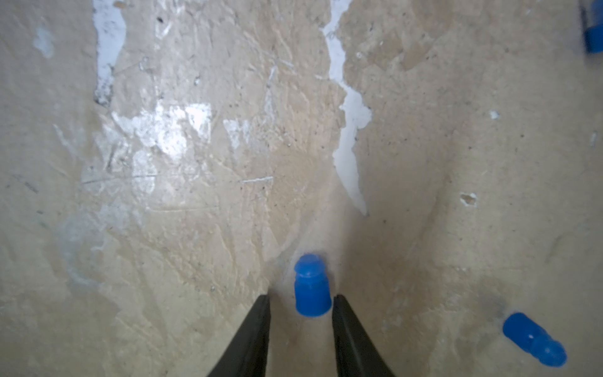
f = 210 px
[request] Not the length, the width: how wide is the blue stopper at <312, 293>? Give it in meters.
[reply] 0.015 m.
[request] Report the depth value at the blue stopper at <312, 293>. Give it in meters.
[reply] 0.090 m.
